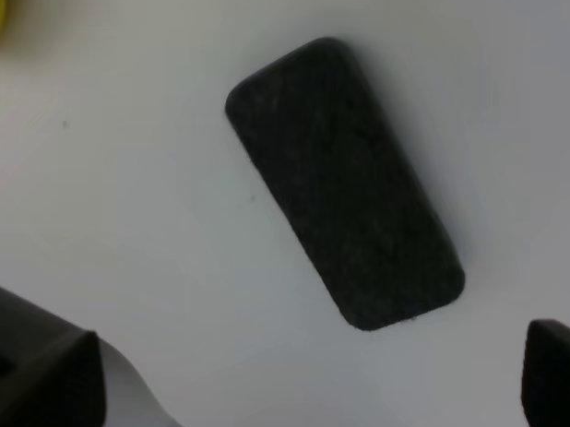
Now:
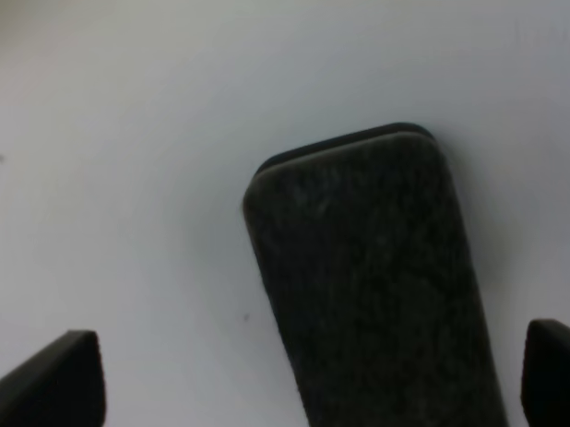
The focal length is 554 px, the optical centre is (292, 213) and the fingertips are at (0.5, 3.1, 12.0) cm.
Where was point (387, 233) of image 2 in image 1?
[320, 110]
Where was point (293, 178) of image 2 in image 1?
[252, 86]
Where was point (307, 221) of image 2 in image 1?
[268, 113]
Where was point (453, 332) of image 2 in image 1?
[380, 167]
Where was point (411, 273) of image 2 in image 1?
[343, 133]
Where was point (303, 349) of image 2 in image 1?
[289, 201]
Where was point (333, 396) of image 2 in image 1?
[316, 230]
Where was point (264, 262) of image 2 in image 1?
[248, 146]
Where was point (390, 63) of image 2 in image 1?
out of view
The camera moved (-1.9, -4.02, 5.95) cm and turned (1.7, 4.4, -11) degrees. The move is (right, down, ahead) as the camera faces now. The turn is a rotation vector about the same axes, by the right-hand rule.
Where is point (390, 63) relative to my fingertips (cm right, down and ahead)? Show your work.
Match in image 1: out of view, so can't triangulate
Depth ≈ 13.8 cm
Right of the camera = (x - centre x) * depth / focal length = (390 - 292) * 13.8 / 554 = 2.4 cm
Down from the camera = (y - centre y) * depth / focal length = (63 - 213) * 13.8 / 554 = -3.7 cm
From the fingertips = (right, down, depth) - fingertips = (2.4, -3.7, 13.8) - (0.5, 3.1, 12.0) = (1.9, -6.8, 1.8) cm
If I closed now, would that point be between the fingertips? no
